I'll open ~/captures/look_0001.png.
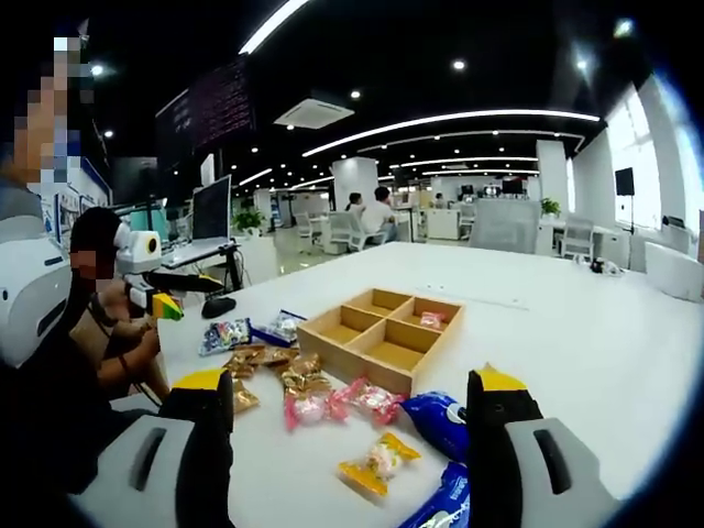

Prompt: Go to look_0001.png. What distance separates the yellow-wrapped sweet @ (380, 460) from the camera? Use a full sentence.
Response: The yellow-wrapped sweet @ (380, 460) sits 14.7 centimetres from the camera.

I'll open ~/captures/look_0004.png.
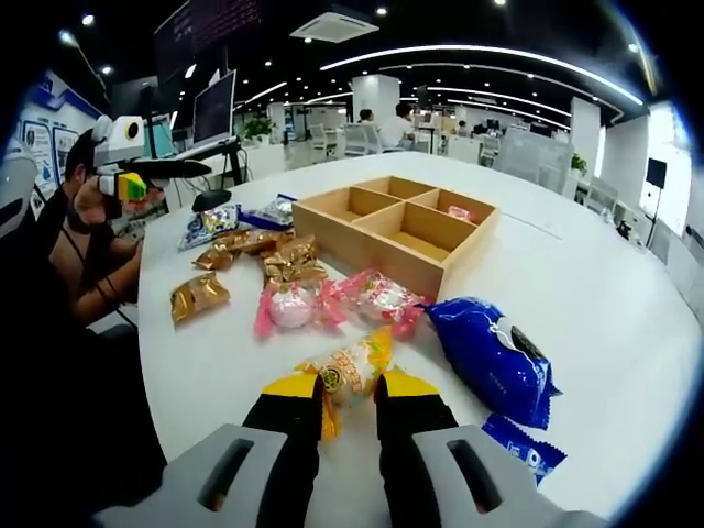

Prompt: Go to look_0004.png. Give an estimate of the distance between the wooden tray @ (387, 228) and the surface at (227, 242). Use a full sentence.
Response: In the real scene, the wooden tray @ (387, 228) and the surface at (227, 242) are separated by 20.7 centimetres, point to point.

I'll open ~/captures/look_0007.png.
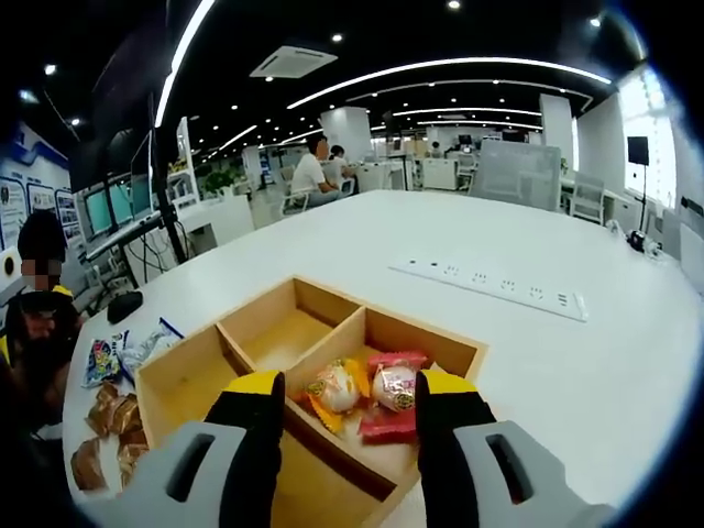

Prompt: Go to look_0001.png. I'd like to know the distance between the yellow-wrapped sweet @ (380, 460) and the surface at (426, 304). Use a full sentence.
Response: A straight line from the yellow-wrapped sweet @ (380, 460) to the surface at (426, 304) would be 30.8 centimetres long.

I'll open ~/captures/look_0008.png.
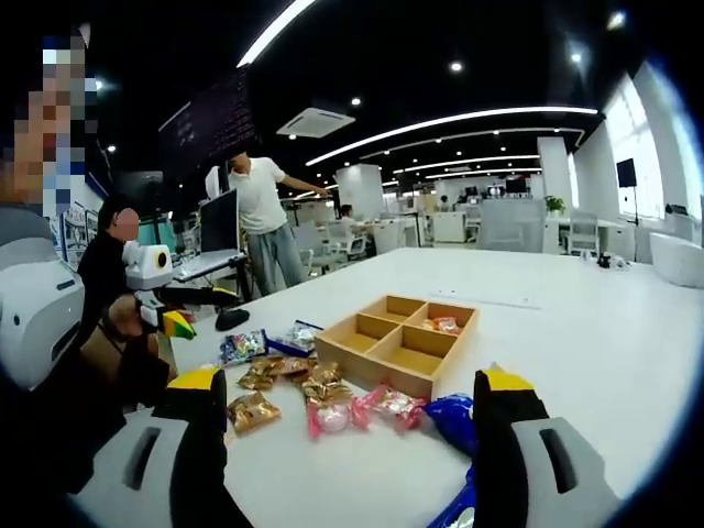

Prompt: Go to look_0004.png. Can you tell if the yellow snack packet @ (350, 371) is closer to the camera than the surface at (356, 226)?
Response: Yes.

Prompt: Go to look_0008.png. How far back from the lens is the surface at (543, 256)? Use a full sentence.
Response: The camera is separated from the surface at (543, 256) by 72.8 centimetres.

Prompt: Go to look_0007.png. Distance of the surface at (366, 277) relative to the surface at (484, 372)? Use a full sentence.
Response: Between the surface at (484, 372) and the surface at (366, 277), the distance is 20.4 centimetres.

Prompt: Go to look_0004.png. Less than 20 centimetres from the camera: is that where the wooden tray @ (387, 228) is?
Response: No.

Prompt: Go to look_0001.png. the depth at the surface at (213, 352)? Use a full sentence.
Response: The surface at (213, 352) is at a depth of 34.5 centimetres.

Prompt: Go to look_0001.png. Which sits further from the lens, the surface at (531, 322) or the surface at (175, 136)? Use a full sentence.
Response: Between the surface at (175, 136) and the surface at (531, 322), the more distant from the lens is the surface at (175, 136).

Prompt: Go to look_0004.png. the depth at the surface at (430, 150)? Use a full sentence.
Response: The camera sees the surface at (430, 150) at a depth of 319.9 centimetres.

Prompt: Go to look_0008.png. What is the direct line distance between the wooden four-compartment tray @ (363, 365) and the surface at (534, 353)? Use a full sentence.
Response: Measured in 3D, the distance from the wooden four-compartment tray @ (363, 365) to the surface at (534, 353) is 27.3 centimetres.

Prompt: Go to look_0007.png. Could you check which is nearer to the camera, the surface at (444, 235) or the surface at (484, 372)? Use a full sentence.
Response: Between the surface at (444, 235) and the surface at (484, 372), the one that comes first in depth is the surface at (484, 372).

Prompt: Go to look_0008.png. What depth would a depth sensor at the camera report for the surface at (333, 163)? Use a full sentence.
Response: The camera's distance to the surface at (333, 163) comes out to 550.3 centimetres.

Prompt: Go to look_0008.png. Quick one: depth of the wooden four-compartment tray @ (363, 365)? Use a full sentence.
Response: From the lens, the wooden four-compartment tray @ (363, 365) is about 29.2 centimetres away.

